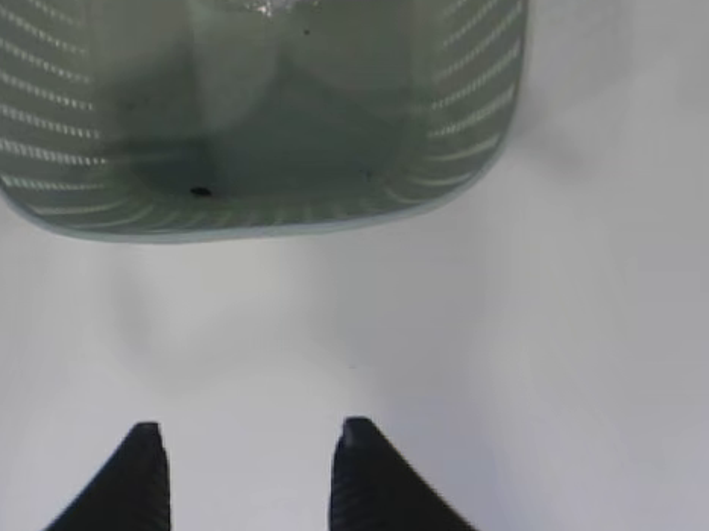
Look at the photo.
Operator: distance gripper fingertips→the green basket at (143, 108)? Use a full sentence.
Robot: The gap between the jaw tips and the green basket at (143, 108) is about 7.7 inches.
